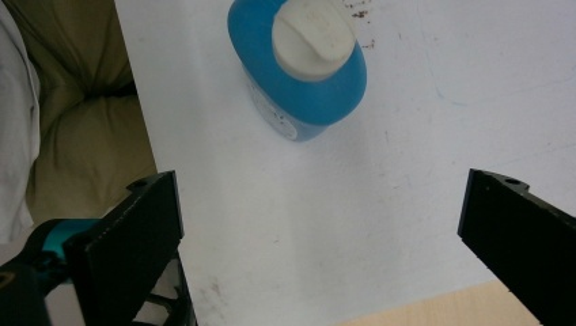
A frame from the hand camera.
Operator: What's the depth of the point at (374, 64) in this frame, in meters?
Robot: That's 0.307 meters.
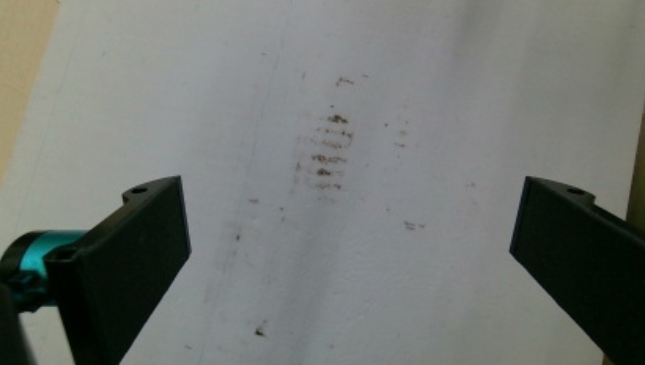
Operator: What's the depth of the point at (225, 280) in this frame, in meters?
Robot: That's 0.270 meters.
